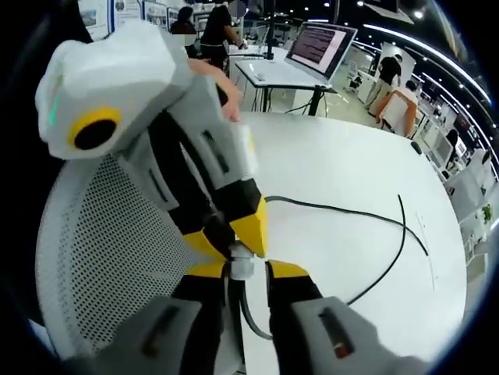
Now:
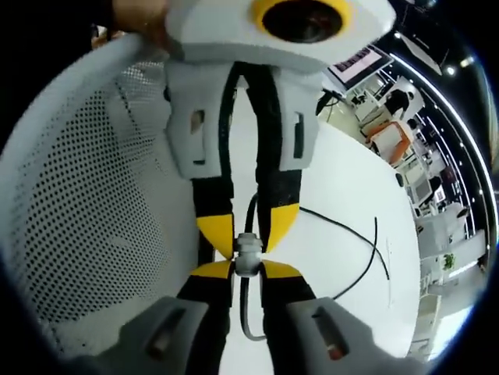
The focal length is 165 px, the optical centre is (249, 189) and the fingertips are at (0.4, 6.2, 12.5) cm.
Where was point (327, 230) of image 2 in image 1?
[347, 220]
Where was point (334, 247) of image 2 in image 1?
[357, 236]
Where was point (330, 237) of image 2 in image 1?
[352, 228]
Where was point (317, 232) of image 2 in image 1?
[336, 225]
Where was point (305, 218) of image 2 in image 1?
[321, 214]
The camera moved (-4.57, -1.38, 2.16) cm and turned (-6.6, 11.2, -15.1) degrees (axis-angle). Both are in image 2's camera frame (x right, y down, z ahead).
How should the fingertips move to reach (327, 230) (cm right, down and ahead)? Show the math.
In image 1: (347, 220)
Lens distortion: too large to triangulate
Depth ~ 32.3 cm
Right of the camera ~ 17.0 cm
Down from the camera ~ 8.8 cm
From the fingertips = (right, down, depth) - fingertips = (17.0, 8.8, 32.3) - (0.4, 6.2, 12.5) = (16.6, 2.6, 19.8) cm
If I closed now, would that point be between the fingertips? no
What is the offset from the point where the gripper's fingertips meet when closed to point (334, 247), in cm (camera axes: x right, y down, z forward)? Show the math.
In image 1: (357, 236)
Lens distortion: too large to triangulate
Depth ~ 30.9 cm
Right of the camera ~ 18.3 cm
Down from the camera ~ 12.5 cm
From the fingertips = (right, down, depth) - fingertips = (18.3, 12.5, 30.9) - (0.4, 6.2, 12.5) = (17.9, 6.3, 18.4) cm
If I closed now, would that point be between the fingertips? no
